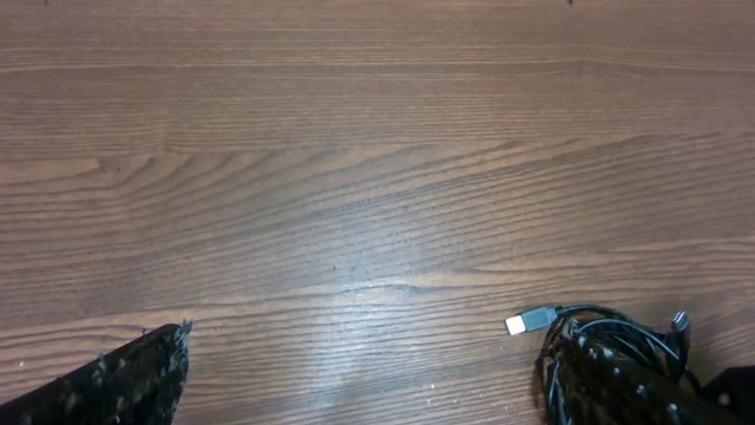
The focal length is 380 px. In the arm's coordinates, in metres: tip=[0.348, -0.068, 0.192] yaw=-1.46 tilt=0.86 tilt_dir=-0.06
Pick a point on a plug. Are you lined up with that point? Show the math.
Plug: at (532, 319)
Going straight down, the gripper lands at: (324, 361)
Gap right in the image ≈ 0.170 m
Gap up in the image ≈ 0.034 m
Image right, in the arm's axes = (cos(yaw), sin(yaw)) = (cos(-1.46), sin(-1.46)) = (0.111, -0.994)
Image up, in the arm's axes = (-sin(yaw), cos(yaw)) = (0.994, 0.111)
Move = gap right × image right + gap up × image up = 0.170 × (0.111, -0.994) + 0.034 × (0.994, 0.111) = (0.053, -0.165) m
Goal = tip + move = (0.348, -0.068) + (0.053, -0.165) = (0.401, -0.233) m
Distance to move = √(0.053² + (-0.165)²) = 0.173 m
Lined up (within 0.02 m)? 0.173 ≥ 0.02, so no
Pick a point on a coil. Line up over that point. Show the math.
Coil: at (642, 334)
Going straight down, the gripper lands at: (324, 361)
Gap right in the image ≈ 0.251 m
Gap up in the image ≈ 0.021 m
Image right, in the arm's axes = (cos(yaw), sin(yaw)) = (cos(-1.46), sin(-1.46)) = (0.111, -0.994)
Image up, in the arm's axes = (-sin(yaw), cos(yaw)) = (0.994, 0.111)
Move = gap right × image right + gap up × image up = 0.251 × (0.111, -0.994) + 0.021 × (0.994, 0.111) = (0.049, -0.247) m
Goal = tip + move = (0.348, -0.068) + (0.049, -0.247) = (0.397, -0.315) m
Distance to move = √(0.049² + (-0.247)²) = 0.252 m
Already lined up (within 0.02 m)? 0.252 ≥ 0.02, so no
